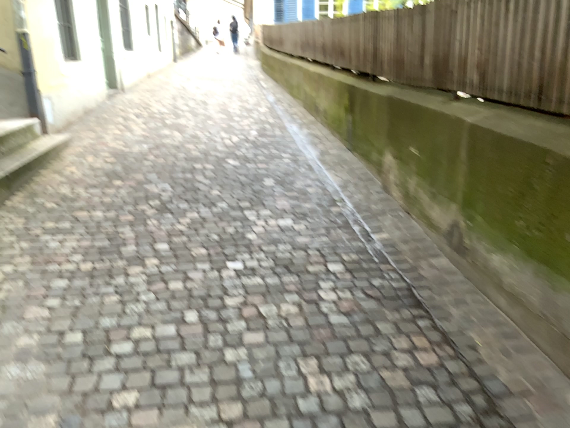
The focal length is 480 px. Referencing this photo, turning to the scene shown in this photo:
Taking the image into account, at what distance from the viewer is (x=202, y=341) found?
2.16 metres

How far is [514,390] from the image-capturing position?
1.91 metres

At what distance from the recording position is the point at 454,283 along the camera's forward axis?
265cm

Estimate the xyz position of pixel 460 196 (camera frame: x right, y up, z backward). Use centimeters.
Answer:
(102, 10, -268)

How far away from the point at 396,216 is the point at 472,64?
122cm

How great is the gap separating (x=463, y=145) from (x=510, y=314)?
0.93 metres

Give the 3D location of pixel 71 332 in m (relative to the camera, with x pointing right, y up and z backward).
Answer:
(-0.96, -0.54, -2.19)

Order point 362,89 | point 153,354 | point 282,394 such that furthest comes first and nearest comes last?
point 362,89 → point 153,354 → point 282,394

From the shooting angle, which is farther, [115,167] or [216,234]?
[115,167]

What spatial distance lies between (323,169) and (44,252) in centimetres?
268

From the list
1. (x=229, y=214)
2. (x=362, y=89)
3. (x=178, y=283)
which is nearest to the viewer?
(x=178, y=283)

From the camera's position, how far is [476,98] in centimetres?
273

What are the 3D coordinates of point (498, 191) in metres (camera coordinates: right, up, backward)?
(1.06, 0.11, -2.30)

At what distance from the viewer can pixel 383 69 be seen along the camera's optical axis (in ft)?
14.3

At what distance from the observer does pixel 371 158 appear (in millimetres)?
4484

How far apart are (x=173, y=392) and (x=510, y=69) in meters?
2.18

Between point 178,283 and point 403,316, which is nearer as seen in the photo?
point 403,316

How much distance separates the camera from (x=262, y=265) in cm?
284

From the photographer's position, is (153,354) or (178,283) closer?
(153,354)

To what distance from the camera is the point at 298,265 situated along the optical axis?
9.37 ft

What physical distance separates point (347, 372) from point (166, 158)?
356 cm

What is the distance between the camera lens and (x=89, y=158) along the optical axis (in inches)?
193

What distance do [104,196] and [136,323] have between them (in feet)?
6.19
